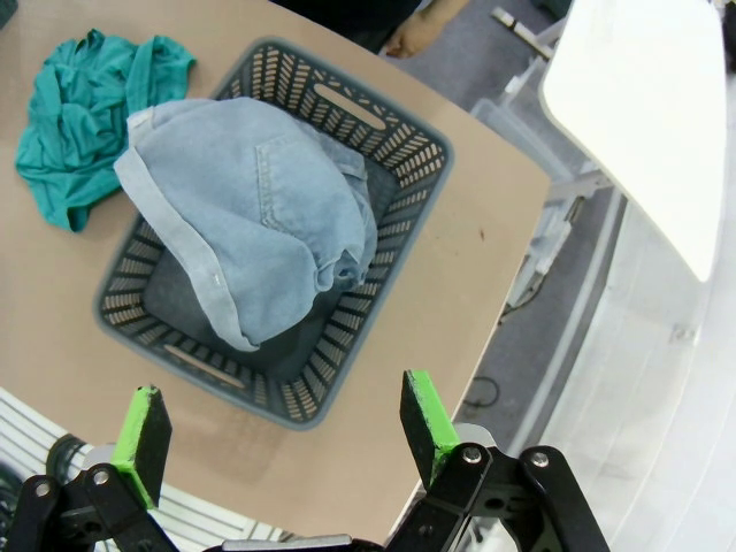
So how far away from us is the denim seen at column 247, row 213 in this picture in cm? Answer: About 30.8 cm
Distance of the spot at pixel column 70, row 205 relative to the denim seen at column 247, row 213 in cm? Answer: About 22.8 cm
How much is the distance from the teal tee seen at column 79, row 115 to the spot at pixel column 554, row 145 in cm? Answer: About 165.8 cm
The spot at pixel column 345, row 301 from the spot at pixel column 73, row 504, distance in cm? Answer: About 37.6 cm
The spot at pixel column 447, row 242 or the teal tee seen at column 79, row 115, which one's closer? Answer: The teal tee seen at column 79, row 115
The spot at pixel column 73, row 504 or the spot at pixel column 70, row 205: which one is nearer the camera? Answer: The spot at pixel column 73, row 504
